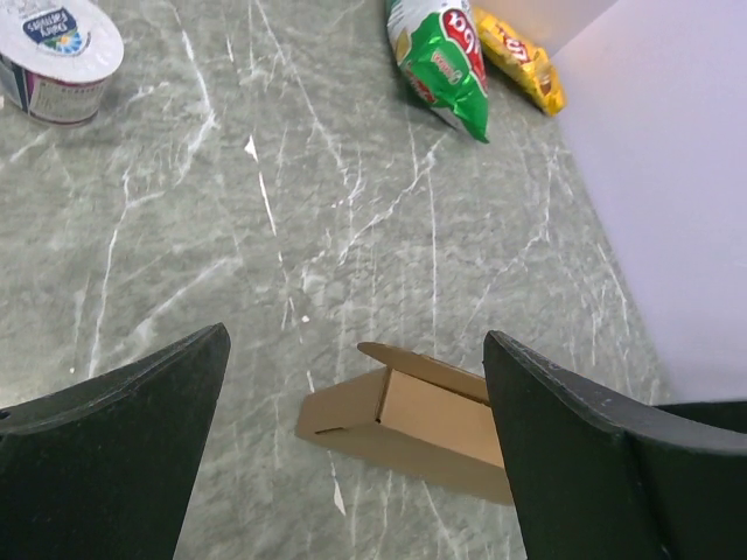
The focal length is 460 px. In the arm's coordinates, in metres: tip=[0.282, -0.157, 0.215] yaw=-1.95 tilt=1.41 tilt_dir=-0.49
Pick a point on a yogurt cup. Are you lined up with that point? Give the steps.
Yogurt cup: pixel (61, 46)
Spot straight below the gripper: (190, 428)
Error right in the picture ≈ -0.134 m
Error up in the picture ≈ 0.199 m
Picture right, in the arm's axes = (cos(yaw), sin(yaw)) = (cos(-1.95), sin(-1.95)) = (-0.370, -0.929)
Picture up, in the arm's axes = (-sin(yaw), cos(yaw)) = (0.929, -0.370)
Move = error right · picture right + error up · picture up = -0.134 · (-0.370, -0.929) + 0.199 · (0.929, -0.370) = (0.234, 0.051) m
Goal = tip + move = (0.282, -0.157) + (0.234, 0.051) = (0.516, -0.106) m
Length of the move = √(0.234² + 0.051²) = 0.239 m
Lined up (within 0.02 m)? 0.239 ≥ 0.02, so no
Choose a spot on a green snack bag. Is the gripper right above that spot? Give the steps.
Green snack bag: pixel (434, 40)
Spot straight below the gripper: (190, 428)
Error right in the picture ≈ 0.145 m
Error up in the picture ≈ 0.396 m
Picture right, in the arm's axes = (cos(yaw), sin(yaw)) = (cos(-1.95), sin(-1.95)) = (-0.370, -0.929)
Picture up, in the arm's axes = (-sin(yaw), cos(yaw)) = (0.929, -0.370)
Move = error right · picture right + error up · picture up = 0.145 · (-0.370, -0.929) + 0.396 · (0.929, -0.370) = (0.314, -0.281) m
Goal = tip + move = (0.282, -0.157) + (0.314, -0.281) = (0.596, -0.438) m
Length of the move = √(0.314² + (-0.281)²) = 0.421 m
Lined up (within 0.02 m)? 0.421 ≥ 0.02, so no
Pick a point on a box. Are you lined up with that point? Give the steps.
Box: pixel (413, 417)
Spot straight below the gripper: (190, 428)
Error right in the picture ≈ 0.085 m
Error up in the picture ≈ -0.003 m
Picture right, in the arm's axes = (cos(yaw), sin(yaw)) = (cos(-1.95), sin(-1.95)) = (-0.370, -0.929)
Picture up, in the arm's axes = (-sin(yaw), cos(yaw)) = (0.929, -0.370)
Move = error right · picture right + error up · picture up = 0.085 · (-0.370, -0.929) + (-0.003) · (0.929, -0.370) = (-0.034, -0.078) m
Goal = tip + move = (0.282, -0.157) + (-0.034, -0.078) = (0.248, -0.235) m
Length of the move = √((-0.034)² + (-0.078)²) = 0.085 m
Lined up (within 0.02 m)? 0.085 ≥ 0.02, so no
